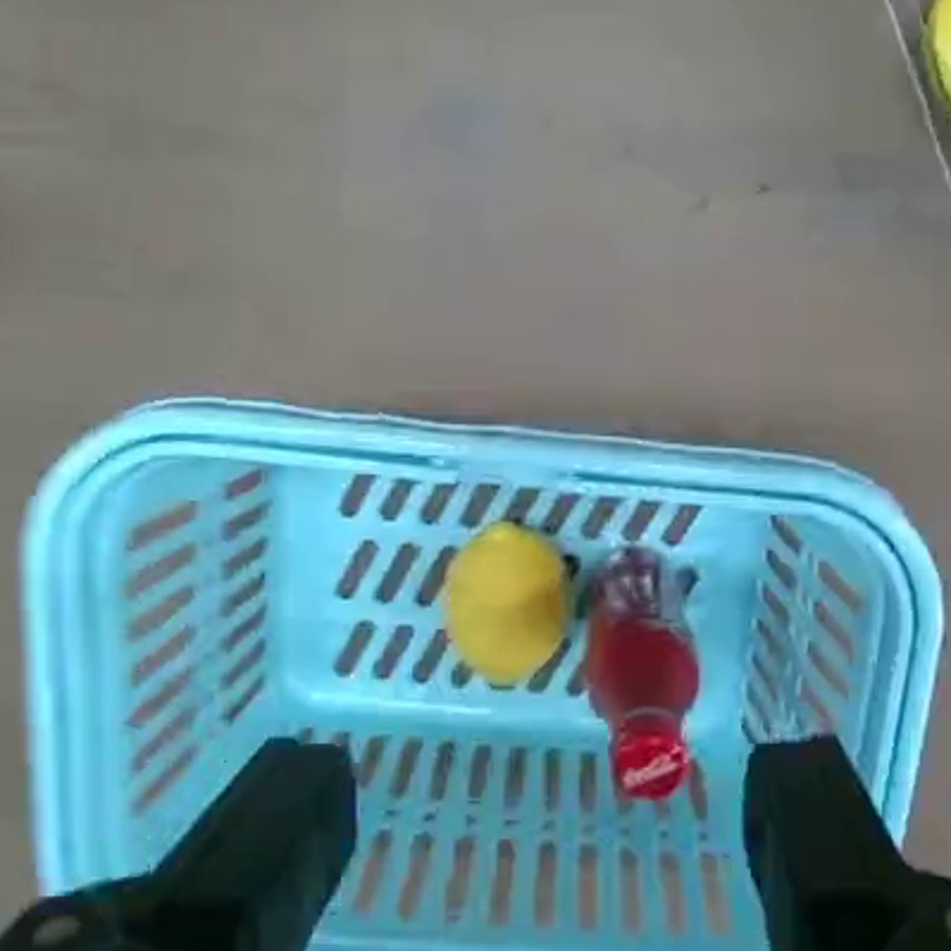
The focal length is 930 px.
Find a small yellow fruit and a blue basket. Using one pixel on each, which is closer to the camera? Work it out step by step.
Small yellow fruit: pixel (508, 601), depth ≈ 44.9 cm
Blue basket: pixel (60, 601), depth ≈ 31.9 cm
Comparison: 31.9 < 44.9
Closer to the camera: blue basket
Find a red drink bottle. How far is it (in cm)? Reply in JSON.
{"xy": [639, 675], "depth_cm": 37.1}
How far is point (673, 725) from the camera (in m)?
0.338
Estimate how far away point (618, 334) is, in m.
0.482
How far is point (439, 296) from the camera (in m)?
0.475
